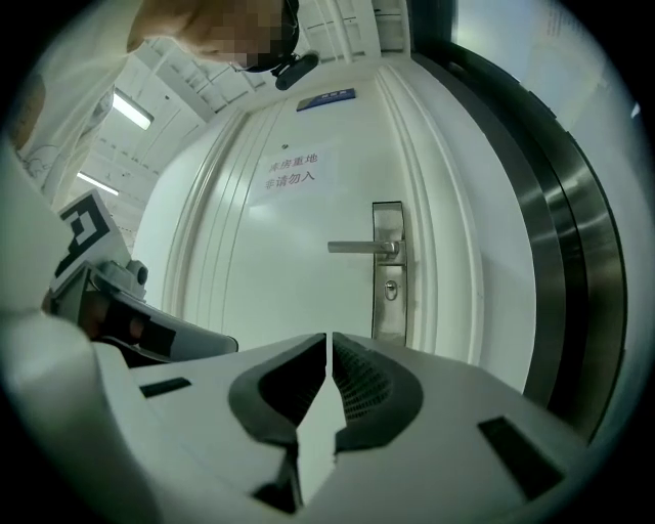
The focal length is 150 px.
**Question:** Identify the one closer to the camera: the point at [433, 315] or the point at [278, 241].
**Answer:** point at [433, 315]

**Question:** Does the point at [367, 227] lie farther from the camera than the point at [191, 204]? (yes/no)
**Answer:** No

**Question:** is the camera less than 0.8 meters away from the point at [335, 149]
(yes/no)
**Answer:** Yes

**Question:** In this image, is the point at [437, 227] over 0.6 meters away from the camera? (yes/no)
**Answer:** No

